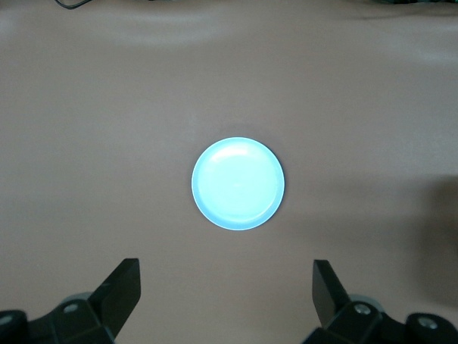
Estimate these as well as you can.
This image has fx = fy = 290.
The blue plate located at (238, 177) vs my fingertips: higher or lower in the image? Higher.
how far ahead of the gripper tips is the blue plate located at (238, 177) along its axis 43.3 cm forward.
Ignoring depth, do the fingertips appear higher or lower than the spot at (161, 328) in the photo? Higher.
